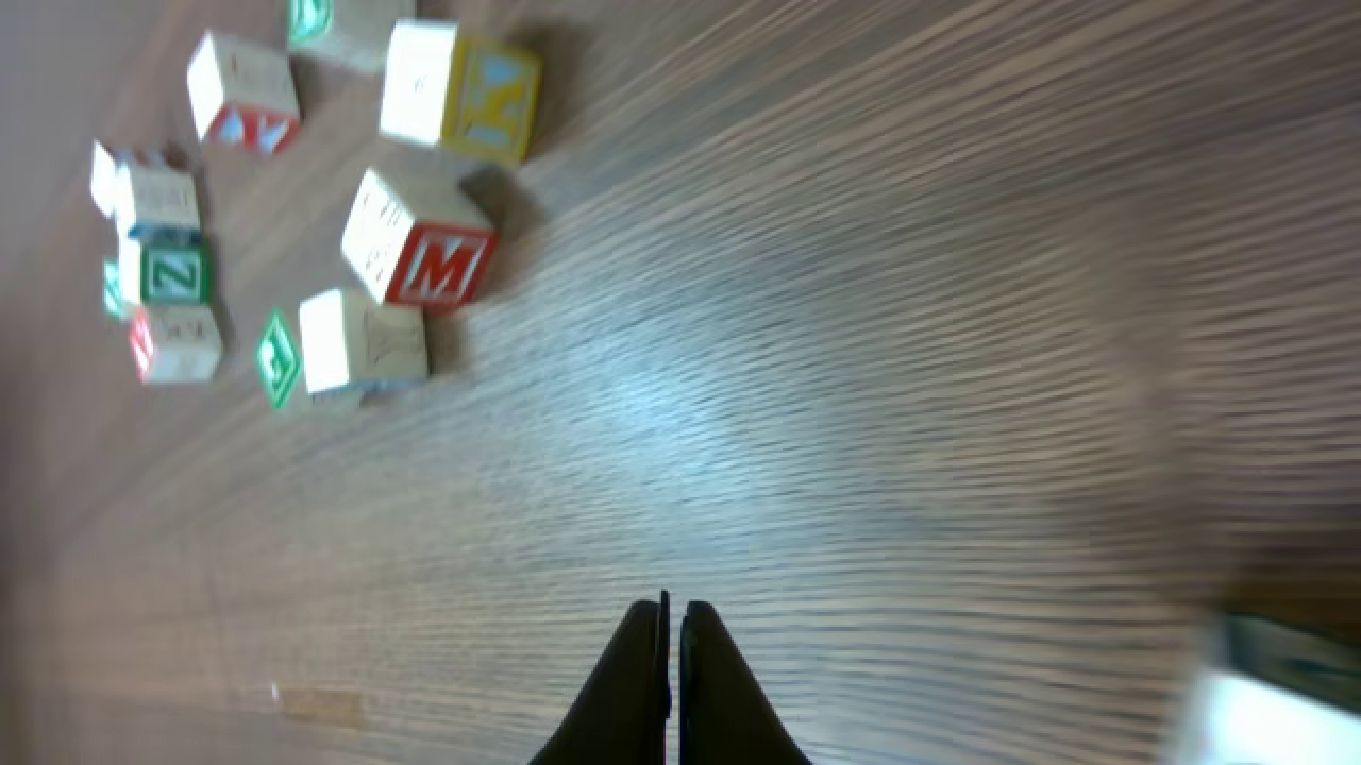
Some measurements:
Question: What gripper opening do I need for the plain-faced block at 243,96 in m? Roughly is fine. Leave out the unit.
Answer: 0.04

Question: Depth check: which is nearer the camera, the plain-faced block at 243,96 or the pale block at 173,336?
Answer: plain-faced block

